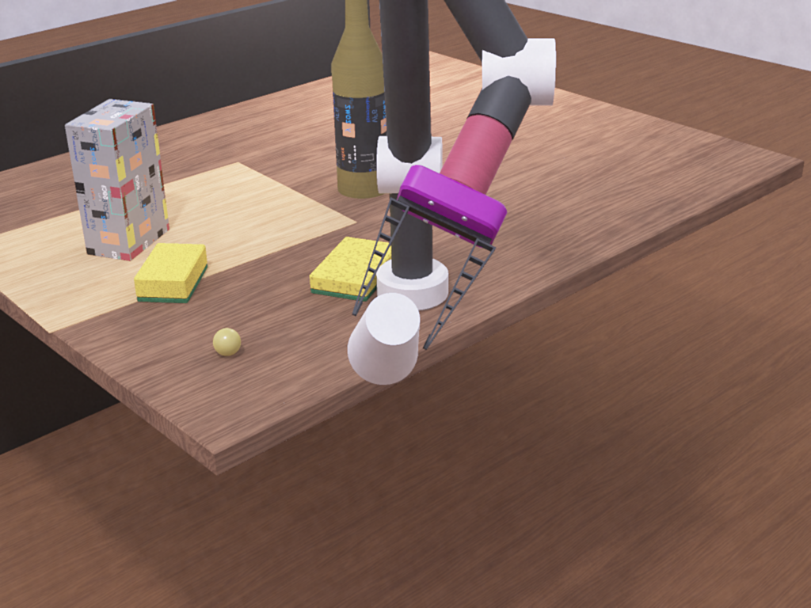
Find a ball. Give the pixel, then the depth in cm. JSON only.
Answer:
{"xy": [226, 342], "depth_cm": 127.1}

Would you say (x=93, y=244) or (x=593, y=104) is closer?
(x=93, y=244)

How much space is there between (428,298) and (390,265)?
0.232 ft

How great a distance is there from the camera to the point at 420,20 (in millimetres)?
1173

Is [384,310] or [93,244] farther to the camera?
[93,244]

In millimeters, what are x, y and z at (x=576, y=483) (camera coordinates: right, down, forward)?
(301, 317, 2055)

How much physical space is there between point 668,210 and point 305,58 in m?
0.986

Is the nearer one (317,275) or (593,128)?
(317,275)

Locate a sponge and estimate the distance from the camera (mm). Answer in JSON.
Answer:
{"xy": [348, 269], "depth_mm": 1412}

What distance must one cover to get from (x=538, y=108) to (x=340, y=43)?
1.676ft

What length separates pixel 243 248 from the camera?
1.525 m

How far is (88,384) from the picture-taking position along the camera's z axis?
2.244 metres

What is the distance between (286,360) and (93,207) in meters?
0.380

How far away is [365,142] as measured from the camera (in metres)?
1.622

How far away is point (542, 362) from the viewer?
2410mm

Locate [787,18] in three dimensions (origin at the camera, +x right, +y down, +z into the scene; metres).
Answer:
(1.335, -0.997, 4.065)

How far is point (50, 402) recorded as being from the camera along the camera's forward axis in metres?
2.198

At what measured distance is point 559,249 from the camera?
1506 millimetres

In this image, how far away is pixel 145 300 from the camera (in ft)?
4.591
